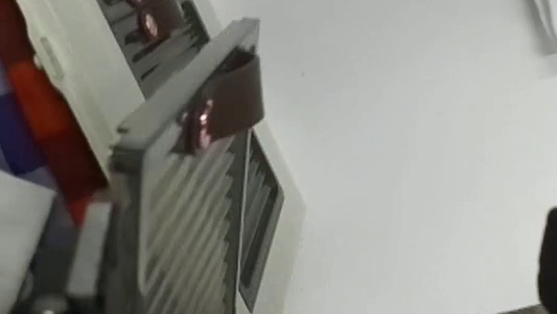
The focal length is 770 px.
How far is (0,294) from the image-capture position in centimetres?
37.0

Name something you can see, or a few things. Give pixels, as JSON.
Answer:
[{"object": "brown handle", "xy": [238, 94]}]

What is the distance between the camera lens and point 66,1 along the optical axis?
0.40m

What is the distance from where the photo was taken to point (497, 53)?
0.67m

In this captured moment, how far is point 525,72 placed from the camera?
667mm

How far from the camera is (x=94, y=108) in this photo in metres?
0.39

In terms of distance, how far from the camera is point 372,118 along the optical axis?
697mm

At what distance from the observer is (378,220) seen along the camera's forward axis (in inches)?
28.55

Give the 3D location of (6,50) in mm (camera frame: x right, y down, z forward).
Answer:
(-142, -56, 388)

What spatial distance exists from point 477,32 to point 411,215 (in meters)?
0.17

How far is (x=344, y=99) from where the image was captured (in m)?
0.69

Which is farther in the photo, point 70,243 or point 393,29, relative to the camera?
point 393,29

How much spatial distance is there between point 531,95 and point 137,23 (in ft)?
1.17

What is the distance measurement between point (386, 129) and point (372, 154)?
0.03m

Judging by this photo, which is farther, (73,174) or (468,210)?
(468,210)

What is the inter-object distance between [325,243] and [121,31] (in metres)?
0.35

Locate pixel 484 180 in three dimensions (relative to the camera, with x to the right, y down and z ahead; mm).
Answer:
(178, 21, 701)
